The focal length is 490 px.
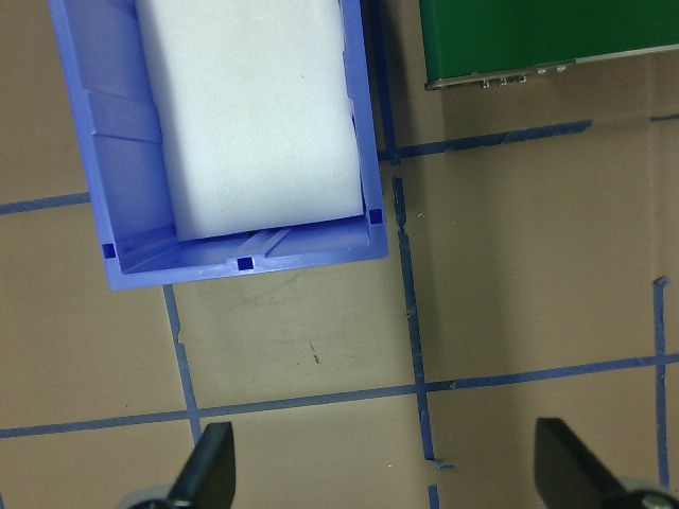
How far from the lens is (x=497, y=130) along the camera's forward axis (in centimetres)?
45.3

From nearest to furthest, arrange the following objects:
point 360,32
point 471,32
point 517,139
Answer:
1. point 360,32
2. point 471,32
3. point 517,139

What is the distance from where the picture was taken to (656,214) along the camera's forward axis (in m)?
0.461

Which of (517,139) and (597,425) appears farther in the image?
(597,425)

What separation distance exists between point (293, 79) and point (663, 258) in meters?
0.385

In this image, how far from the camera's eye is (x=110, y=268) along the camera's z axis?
13.66 inches

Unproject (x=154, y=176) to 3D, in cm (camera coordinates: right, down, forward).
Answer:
(-16.1, -6.7, 41.8)

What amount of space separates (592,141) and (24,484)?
0.699 metres

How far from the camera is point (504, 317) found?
0.487 metres

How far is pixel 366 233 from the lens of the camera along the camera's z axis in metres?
0.380

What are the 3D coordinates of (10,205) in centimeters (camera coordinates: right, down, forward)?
(-33.3, -5.0, 48.8)

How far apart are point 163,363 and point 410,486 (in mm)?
293

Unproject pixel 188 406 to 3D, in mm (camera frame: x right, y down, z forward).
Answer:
(-165, 161, 522)

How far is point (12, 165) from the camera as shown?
481 millimetres

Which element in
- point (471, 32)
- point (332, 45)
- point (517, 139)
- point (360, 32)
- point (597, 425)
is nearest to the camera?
point (360, 32)

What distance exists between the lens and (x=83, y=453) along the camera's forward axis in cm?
53.9

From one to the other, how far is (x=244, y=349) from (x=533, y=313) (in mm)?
293

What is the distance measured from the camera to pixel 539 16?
0.371 metres

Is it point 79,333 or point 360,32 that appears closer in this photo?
point 360,32

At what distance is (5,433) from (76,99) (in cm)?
41.4

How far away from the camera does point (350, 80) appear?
0.322 m

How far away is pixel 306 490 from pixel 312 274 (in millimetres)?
243
